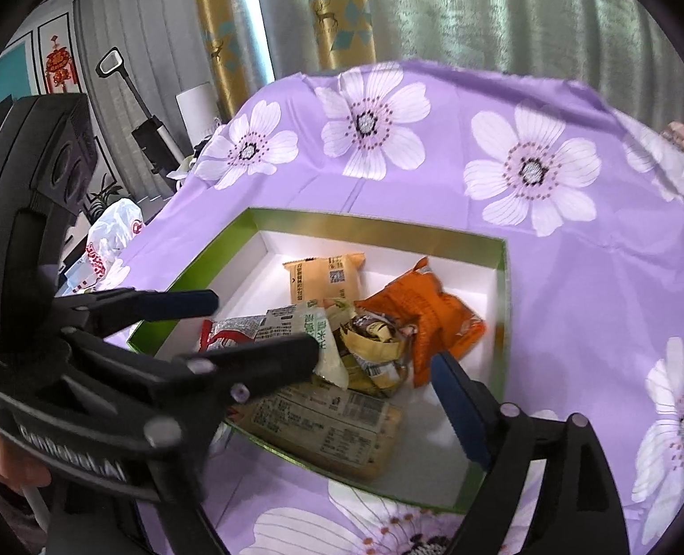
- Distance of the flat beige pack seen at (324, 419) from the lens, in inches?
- 6.4 in
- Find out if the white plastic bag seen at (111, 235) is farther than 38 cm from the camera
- yes
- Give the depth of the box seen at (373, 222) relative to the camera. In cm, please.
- 23.9 cm
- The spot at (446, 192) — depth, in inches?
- 15.3 in
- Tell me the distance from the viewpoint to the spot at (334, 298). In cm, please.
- 22.3 cm
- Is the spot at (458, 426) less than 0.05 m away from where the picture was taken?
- no
